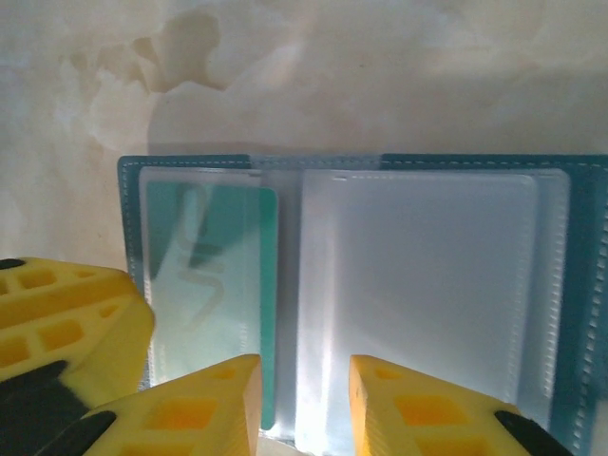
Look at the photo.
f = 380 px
Which of these two is further from the camera: pixel (287, 434), pixel (86, 108)? pixel (86, 108)
Which of these two is further from the camera: pixel (132, 408), pixel (70, 254)? pixel (70, 254)
Which of these two is further from the camera: pixel (103, 420), pixel (513, 382)? pixel (513, 382)
what is distance of pixel (404, 244) to the camera
[centimetres] 10.6
Straight-line distance, pixel (86, 108) to pixel (513, 382)? [centimetres] 18.5
